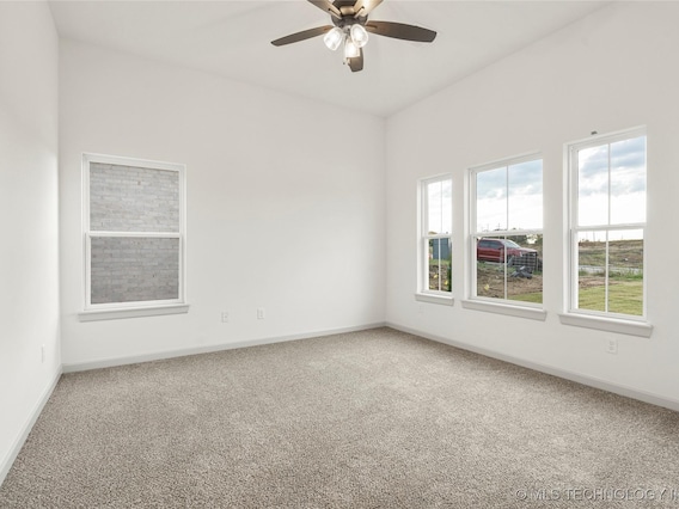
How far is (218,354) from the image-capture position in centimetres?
426

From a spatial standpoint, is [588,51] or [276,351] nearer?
[588,51]

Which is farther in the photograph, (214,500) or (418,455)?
(418,455)

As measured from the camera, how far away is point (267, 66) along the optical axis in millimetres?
4142

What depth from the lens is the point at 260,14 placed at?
10.5 feet

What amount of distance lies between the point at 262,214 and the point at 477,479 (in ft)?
12.0

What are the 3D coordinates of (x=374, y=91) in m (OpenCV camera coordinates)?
(0.46, -2.08, 4.74)

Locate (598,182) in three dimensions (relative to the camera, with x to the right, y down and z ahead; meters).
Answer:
(2.29, -0.64, 3.21)

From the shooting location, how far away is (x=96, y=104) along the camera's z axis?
378cm

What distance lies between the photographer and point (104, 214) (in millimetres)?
3913

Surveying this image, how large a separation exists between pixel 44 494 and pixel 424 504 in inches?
72.2

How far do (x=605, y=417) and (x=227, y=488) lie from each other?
2.51 meters

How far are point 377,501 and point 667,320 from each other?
2.54 m

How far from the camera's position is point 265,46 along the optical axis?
3.74 meters

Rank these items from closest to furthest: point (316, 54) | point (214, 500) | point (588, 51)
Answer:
point (214, 500)
point (588, 51)
point (316, 54)

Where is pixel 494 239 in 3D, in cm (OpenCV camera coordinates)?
(177, -17, 419)

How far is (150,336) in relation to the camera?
4.03 meters

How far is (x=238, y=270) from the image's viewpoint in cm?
453

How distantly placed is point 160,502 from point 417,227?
13.8 feet

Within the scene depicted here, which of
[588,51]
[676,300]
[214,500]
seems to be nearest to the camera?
[214,500]

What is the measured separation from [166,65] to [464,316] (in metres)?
4.38

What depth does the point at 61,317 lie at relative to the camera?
3613mm

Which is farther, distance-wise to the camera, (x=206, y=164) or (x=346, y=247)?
(x=346, y=247)
